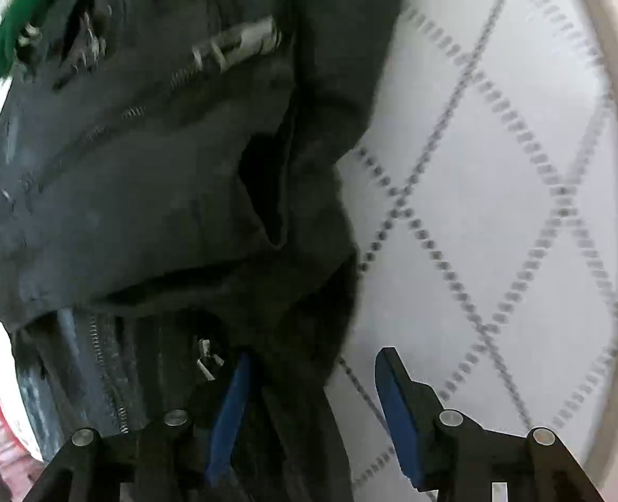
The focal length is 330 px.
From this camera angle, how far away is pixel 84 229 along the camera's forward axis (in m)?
0.089

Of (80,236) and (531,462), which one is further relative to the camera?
(80,236)

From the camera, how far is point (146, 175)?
0.282 ft

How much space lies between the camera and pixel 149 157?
8.5cm

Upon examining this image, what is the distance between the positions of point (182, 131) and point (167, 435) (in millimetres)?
81

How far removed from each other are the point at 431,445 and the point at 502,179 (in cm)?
10.3

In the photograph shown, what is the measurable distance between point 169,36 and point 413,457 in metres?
0.133

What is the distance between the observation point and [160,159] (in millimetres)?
86

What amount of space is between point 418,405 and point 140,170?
0.104m

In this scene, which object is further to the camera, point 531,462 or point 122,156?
point 122,156

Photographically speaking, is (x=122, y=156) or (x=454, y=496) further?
(x=122, y=156)

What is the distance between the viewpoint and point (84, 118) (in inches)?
3.17

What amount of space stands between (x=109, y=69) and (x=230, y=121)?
4.6 centimetres

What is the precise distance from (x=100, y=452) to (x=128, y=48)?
113 millimetres

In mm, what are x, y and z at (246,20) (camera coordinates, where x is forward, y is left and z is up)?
(79, 18, 71)

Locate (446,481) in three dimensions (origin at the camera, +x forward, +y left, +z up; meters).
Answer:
(0.051, -0.030, -0.048)

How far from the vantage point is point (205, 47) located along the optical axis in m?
0.079

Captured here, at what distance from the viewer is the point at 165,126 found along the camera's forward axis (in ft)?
0.276

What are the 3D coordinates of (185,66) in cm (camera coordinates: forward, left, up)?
(8.0, 3.6, 5.6)

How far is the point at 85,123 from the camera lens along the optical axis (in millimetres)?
81

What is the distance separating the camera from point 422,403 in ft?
0.249
